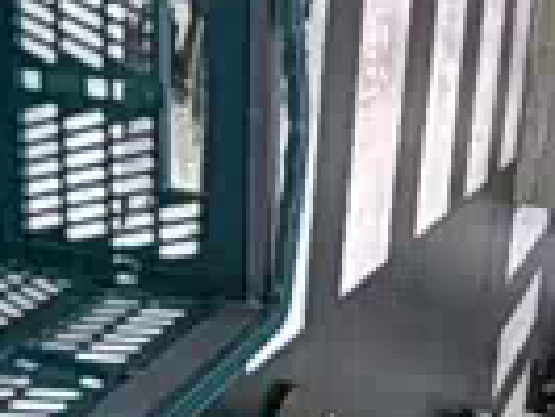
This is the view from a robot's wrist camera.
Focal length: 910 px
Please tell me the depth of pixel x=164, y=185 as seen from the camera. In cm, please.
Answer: Approximately 41.9 cm.
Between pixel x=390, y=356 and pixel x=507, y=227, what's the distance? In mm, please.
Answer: Approximately 2669 mm.
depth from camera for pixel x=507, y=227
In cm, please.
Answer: Approximately 645.6 cm.
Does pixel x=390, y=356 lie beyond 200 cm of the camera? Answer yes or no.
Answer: Yes.
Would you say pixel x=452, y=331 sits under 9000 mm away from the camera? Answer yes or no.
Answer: Yes.
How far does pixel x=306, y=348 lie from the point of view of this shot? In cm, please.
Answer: Approximately 310.2 cm.
